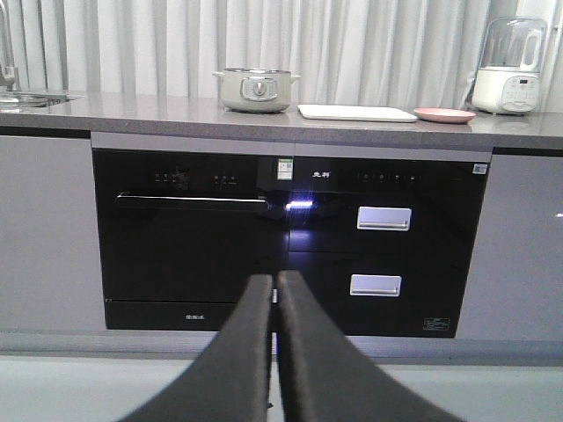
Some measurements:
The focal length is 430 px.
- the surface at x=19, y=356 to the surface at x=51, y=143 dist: 0.75 m
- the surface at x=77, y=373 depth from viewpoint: 1.41 m
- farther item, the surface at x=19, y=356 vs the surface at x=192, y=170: The surface at x=19, y=356
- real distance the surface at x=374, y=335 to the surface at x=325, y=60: 1.09 m
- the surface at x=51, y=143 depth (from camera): 1.25 m
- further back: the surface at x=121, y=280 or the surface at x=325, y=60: The surface at x=325, y=60
